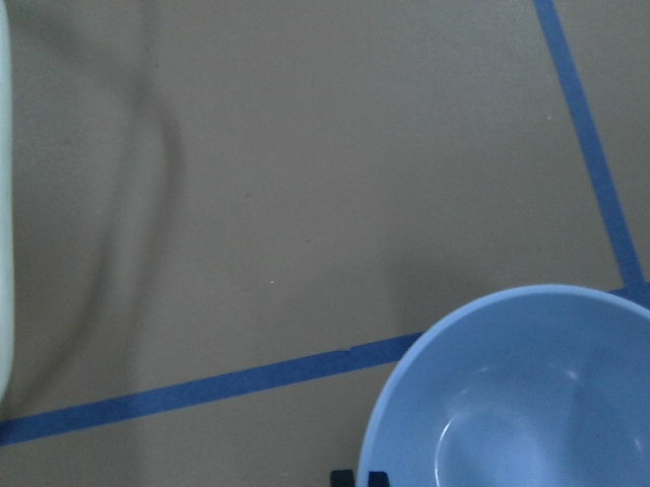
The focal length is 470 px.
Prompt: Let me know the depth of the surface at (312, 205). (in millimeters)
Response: Roughly 213mm.

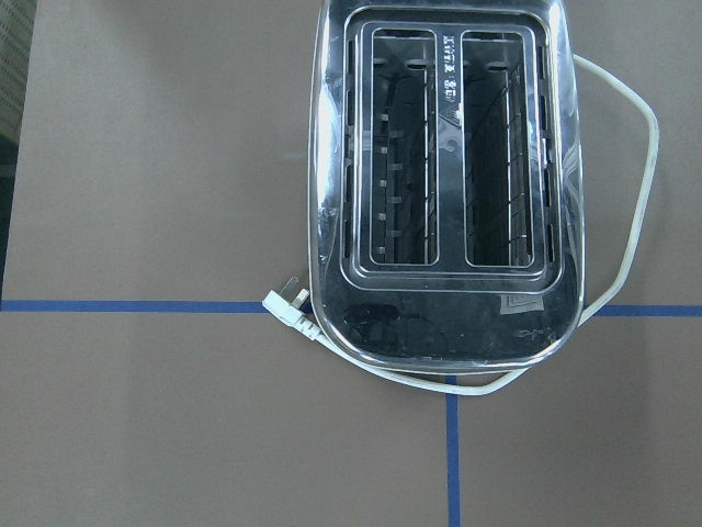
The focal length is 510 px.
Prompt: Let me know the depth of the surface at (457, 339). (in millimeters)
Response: Roughly 268mm.

